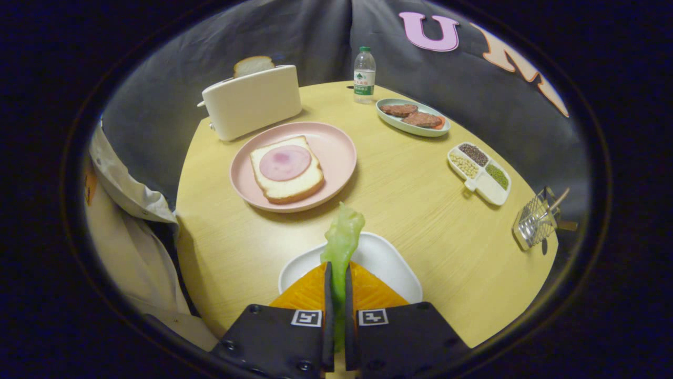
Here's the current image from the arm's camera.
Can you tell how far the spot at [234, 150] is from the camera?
31.4 centimeters
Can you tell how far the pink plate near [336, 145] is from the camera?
29.2 centimeters
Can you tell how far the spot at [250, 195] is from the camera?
22.2 centimeters
